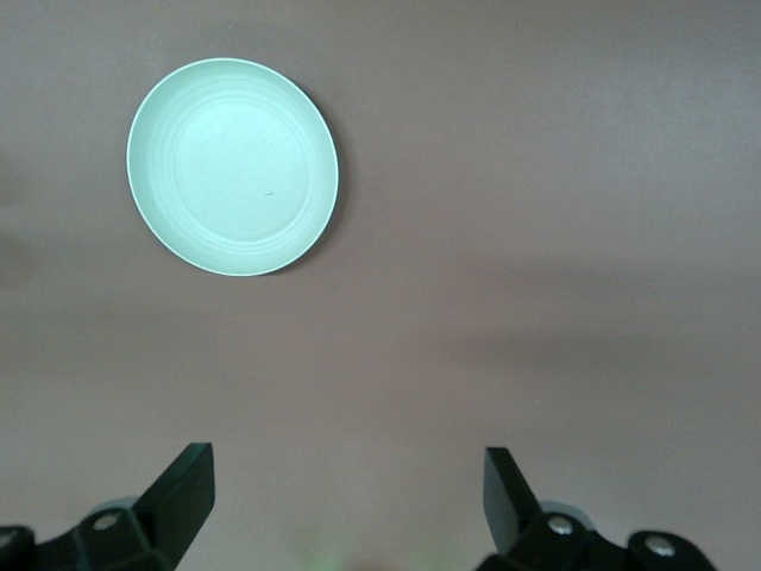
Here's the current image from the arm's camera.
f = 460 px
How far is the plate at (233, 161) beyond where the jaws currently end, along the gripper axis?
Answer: roughly 36.2 cm
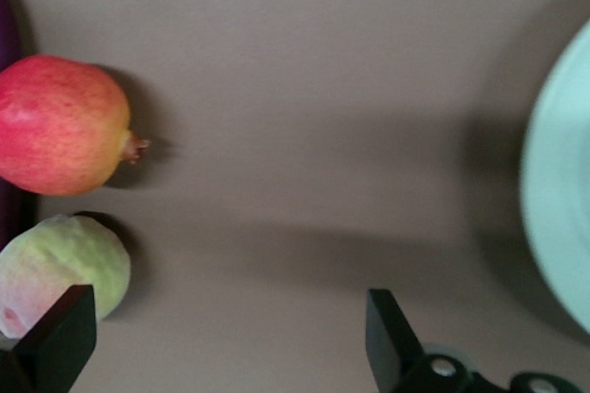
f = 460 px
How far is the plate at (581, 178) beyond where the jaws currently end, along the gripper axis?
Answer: roughly 7.2 cm
